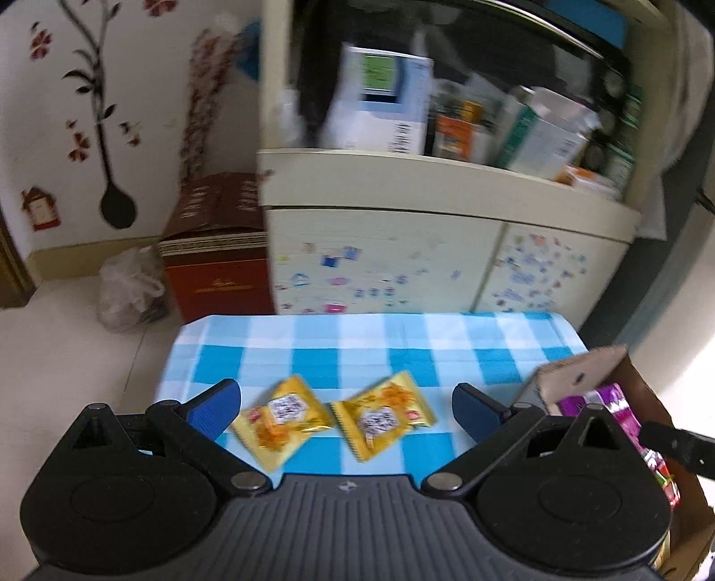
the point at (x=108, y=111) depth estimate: 55.2 centimeters
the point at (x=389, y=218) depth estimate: 33.4 centimeters
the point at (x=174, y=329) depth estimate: 73.9 centimeters
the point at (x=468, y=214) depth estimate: 33.9 centimeters
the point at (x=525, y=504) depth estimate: 4.5 centimeters
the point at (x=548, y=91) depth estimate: 23.1 centimeters
